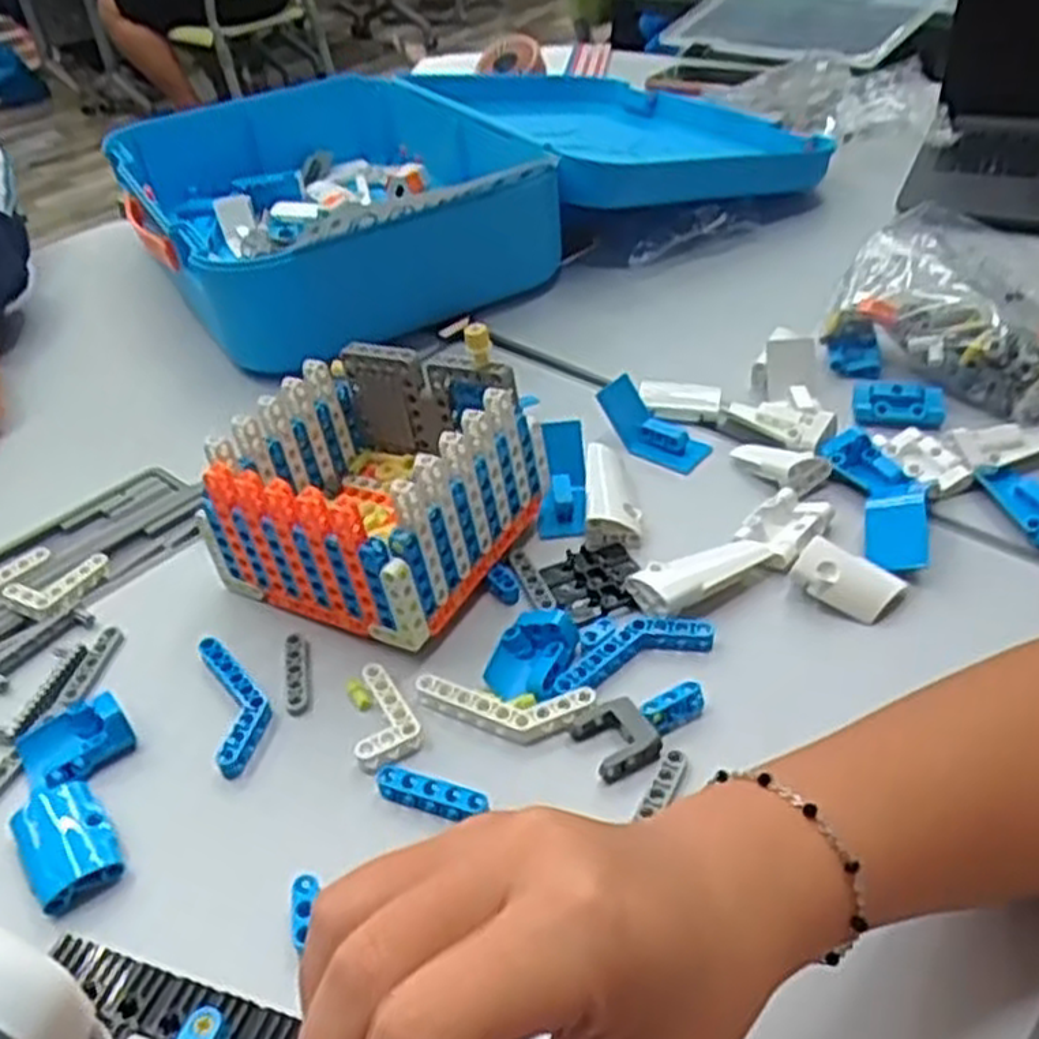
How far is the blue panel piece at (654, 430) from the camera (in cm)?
59.8
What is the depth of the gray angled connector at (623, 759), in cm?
42.7
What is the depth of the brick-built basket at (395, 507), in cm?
51.7
